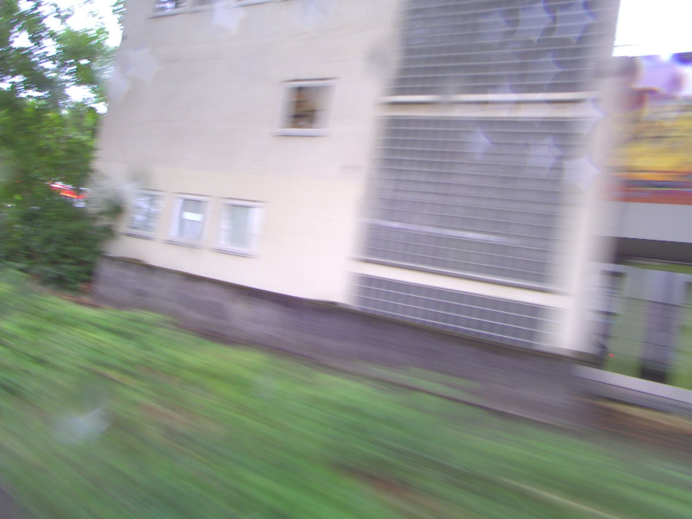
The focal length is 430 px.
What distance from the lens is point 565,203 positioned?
7402 millimetres

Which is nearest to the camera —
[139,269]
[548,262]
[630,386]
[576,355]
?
[576,355]

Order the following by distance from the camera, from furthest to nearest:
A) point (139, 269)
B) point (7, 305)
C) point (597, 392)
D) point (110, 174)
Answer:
point (110, 174) > point (139, 269) > point (597, 392) > point (7, 305)

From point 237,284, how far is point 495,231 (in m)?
4.87

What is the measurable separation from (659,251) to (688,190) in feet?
4.44

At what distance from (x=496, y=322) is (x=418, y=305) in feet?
4.66

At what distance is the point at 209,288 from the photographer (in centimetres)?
826

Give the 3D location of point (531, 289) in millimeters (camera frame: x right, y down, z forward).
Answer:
(3200, 502, 7454)

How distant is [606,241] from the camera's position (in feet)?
25.2

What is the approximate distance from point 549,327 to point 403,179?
3.74 m

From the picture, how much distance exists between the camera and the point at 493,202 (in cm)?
789

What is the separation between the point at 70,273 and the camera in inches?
408

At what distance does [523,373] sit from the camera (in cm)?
542

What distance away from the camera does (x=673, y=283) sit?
11.2 metres

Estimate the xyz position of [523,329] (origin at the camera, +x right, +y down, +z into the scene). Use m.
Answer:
(3.05, 1.16, 7.39)

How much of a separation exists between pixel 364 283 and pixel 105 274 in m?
6.16

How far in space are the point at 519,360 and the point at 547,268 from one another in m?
2.52

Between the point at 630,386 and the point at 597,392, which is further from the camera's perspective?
the point at 630,386

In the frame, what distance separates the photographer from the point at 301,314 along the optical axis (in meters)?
7.14

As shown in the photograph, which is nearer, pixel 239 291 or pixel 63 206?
pixel 239 291

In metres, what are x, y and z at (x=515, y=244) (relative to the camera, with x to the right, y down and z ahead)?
(3.00, -0.26, 7.64)

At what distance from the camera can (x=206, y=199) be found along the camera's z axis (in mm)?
10454

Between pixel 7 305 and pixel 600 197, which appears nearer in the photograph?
pixel 7 305
